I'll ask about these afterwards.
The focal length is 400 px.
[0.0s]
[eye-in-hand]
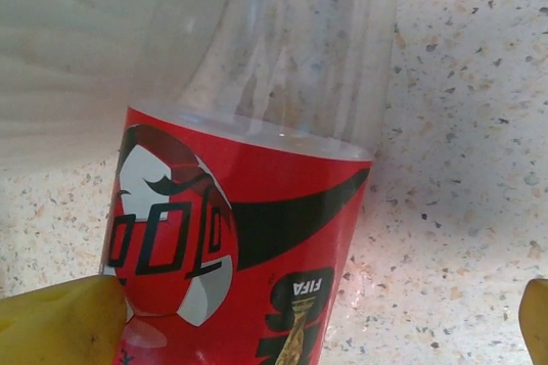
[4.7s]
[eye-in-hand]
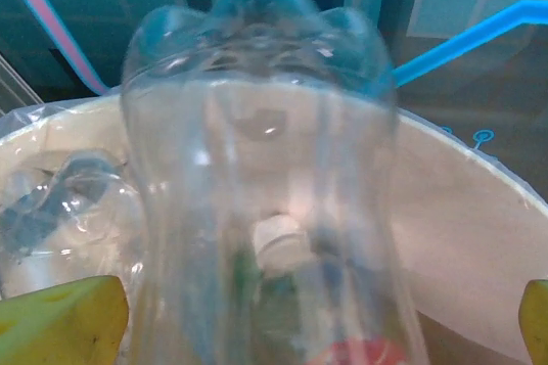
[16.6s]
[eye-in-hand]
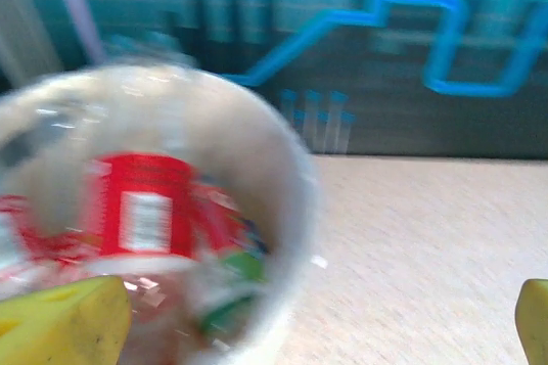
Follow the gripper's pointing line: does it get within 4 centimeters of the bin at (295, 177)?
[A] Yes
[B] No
B

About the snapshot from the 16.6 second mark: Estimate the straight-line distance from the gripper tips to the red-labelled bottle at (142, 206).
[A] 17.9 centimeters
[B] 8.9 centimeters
A

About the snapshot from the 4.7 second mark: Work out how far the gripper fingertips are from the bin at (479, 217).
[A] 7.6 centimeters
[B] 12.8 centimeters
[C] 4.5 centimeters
A

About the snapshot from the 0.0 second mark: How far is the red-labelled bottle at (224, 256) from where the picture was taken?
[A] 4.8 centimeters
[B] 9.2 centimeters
B

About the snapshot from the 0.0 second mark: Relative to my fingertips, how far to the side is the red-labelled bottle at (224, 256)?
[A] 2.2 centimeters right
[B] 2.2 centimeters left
B

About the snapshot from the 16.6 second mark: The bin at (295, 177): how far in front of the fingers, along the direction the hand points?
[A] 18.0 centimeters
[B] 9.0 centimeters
A

